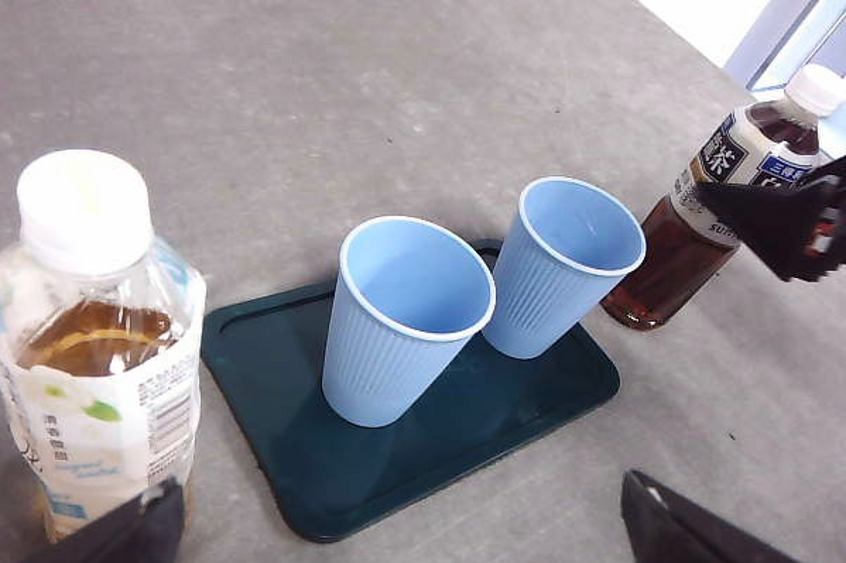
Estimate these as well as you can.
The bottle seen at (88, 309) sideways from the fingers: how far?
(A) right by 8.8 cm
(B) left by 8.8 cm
(B)
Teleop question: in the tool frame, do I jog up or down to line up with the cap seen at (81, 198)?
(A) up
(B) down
(A)
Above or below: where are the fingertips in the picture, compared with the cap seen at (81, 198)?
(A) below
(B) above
(A)
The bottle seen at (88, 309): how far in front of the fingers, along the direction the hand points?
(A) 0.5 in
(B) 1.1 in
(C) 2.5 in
(C)
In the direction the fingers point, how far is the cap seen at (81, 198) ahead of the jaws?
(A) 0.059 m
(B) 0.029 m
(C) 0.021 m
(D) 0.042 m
(A)
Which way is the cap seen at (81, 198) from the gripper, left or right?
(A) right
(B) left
(B)
